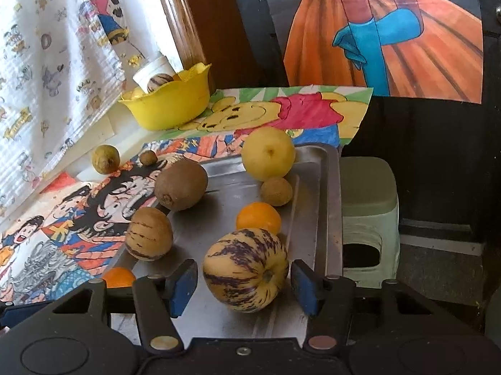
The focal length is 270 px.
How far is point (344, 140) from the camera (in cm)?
31.8
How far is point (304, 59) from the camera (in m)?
0.681
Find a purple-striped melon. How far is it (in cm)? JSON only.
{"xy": [246, 270], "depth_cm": 11.7}
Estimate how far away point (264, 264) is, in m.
0.121
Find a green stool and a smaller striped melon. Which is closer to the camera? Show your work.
Green stool: pixel (366, 204), depth ≈ 58.8 cm
Smaller striped melon: pixel (149, 238), depth ≈ 20.8 cm
Compare the depths: 20.8 < 58.8
Closer: smaller striped melon
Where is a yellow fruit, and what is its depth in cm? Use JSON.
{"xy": [268, 158], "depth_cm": 24.1}
